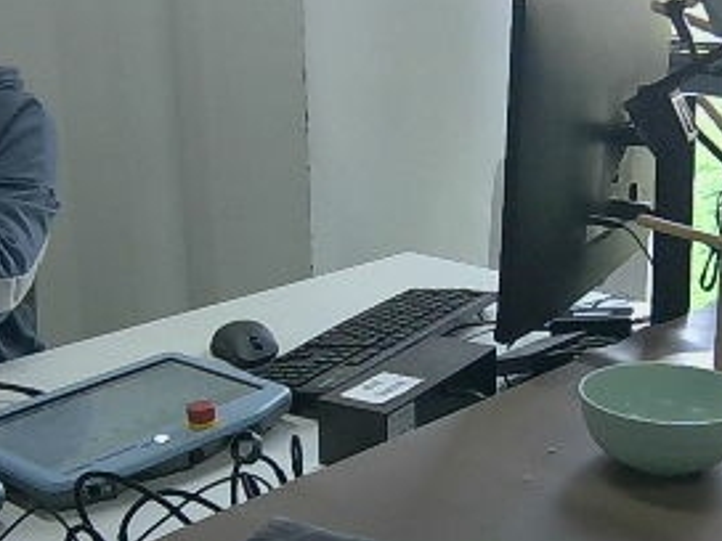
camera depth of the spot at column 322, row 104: 2.555 m
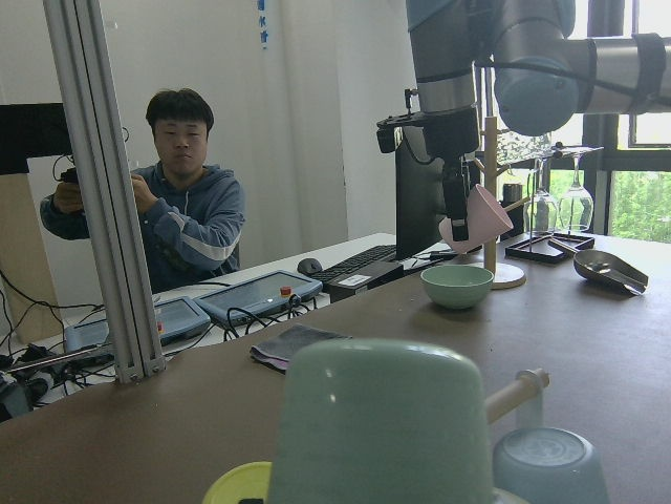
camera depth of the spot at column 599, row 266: 1.006 m
